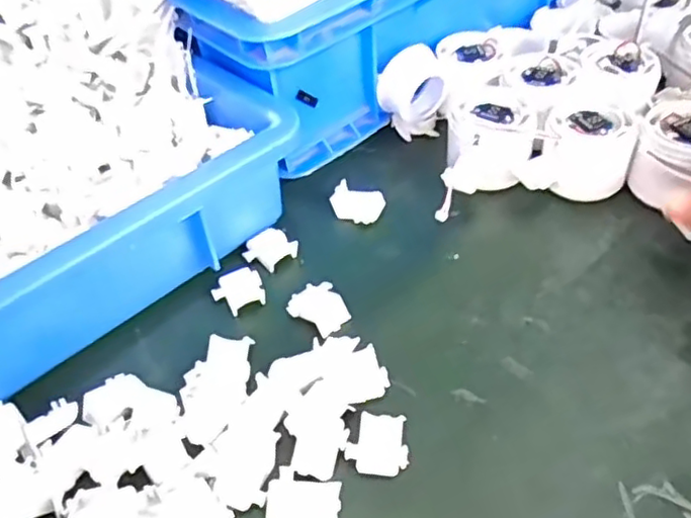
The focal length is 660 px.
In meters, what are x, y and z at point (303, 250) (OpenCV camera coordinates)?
(-0.028, -0.006, 0.435)

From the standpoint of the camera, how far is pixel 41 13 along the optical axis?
432 mm

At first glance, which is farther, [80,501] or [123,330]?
[123,330]

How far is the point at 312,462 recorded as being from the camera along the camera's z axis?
32.7 centimetres

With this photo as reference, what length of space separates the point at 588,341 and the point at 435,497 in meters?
0.129

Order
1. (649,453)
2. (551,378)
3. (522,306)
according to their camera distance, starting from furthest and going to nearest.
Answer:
(522,306) → (551,378) → (649,453)

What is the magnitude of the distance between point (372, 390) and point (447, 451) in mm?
51

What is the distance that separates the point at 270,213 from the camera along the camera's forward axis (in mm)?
440

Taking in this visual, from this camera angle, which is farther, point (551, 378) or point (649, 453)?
point (551, 378)

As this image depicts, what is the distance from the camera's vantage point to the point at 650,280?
0.398m

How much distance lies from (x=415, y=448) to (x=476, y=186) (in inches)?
7.42

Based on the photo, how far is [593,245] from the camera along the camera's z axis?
16.45 inches

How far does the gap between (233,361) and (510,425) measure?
153 millimetres

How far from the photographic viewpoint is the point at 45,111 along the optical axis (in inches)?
16.73

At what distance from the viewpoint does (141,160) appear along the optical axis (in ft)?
1.392

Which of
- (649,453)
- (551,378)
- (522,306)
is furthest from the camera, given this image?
(522,306)

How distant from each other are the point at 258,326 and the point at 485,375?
0.436 ft

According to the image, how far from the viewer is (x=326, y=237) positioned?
1.449 feet

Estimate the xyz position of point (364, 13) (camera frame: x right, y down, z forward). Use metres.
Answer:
(0.013, -0.161, 0.435)

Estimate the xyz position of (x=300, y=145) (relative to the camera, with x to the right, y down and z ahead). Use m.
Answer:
(-0.031, -0.081, 0.471)

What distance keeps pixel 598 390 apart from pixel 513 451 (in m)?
0.061

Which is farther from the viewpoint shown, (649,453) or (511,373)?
(511,373)

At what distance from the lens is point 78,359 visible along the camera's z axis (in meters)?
0.387
